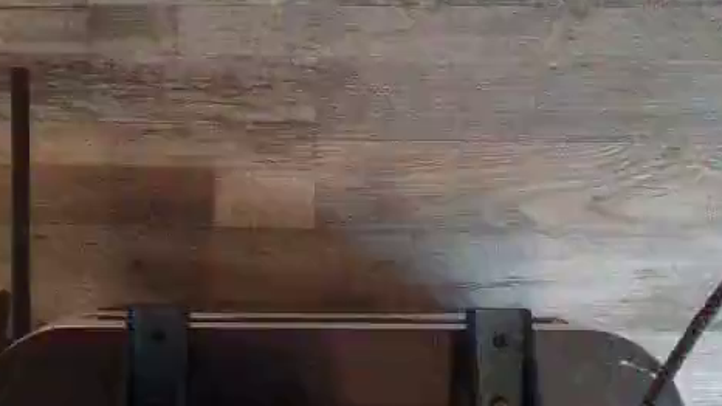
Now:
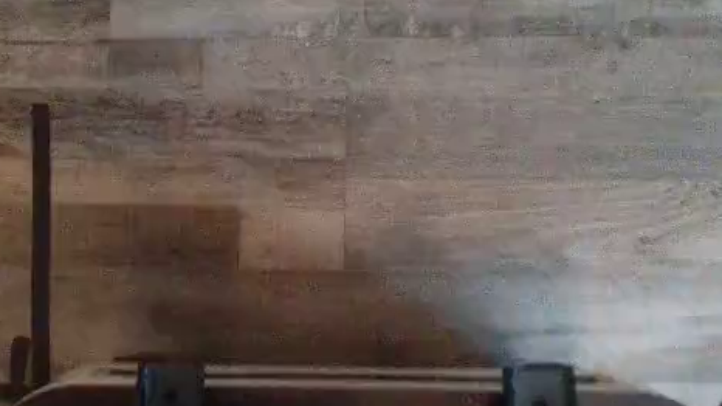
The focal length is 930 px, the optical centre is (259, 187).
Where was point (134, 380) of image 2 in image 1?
[122, 324]
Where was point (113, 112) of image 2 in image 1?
[91, 75]
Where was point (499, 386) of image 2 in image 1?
[462, 325]
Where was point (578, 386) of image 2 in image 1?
[535, 326]
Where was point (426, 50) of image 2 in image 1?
[393, 18]
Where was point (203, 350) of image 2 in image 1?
[182, 302]
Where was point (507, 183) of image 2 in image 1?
[468, 145]
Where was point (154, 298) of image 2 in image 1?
[132, 255]
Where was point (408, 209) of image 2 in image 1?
[375, 170]
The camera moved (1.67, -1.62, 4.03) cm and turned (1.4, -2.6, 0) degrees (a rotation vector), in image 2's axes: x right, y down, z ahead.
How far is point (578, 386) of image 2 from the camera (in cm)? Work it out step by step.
Same point in image 1: (535, 326)
Lens distortion: small
With the camera's turn undone = (535, 326) rotated by (-1.4, 2.6, 0) degrees = (583, 352)
Disparity in y = 352 - 386 = -34 px
Pixels from centre = 352 - 187 = 165 px
Depth = (focal length × move down - pixels from centre × move ahead) / disparity = (930 × (-1.62) - 165 × 4.03) / (-34) = (-1506.6 - 664.95) / (-34) = -2171.55 / (-34) = 63.9 cm
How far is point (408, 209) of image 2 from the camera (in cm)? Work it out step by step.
Same point in image 1: (375, 170)
Lens distortion: small
With the camera's turn undone = (375, 170) rotated by (-1.4, 2.6, 0) degrees = (418, 193)
Disparity in y = 193 - 209 = -16 px
Pixels from centre = 193 - 187 = 6 px
Depth = (focal length × move down - pixels from centre × move ahead) / disparity = (930 × (-1.62) - 6 × 4.03) / (-16) = (-1506.6 - 24.18) / (-16) = -1530.78 / (-16) = 95.7 cm
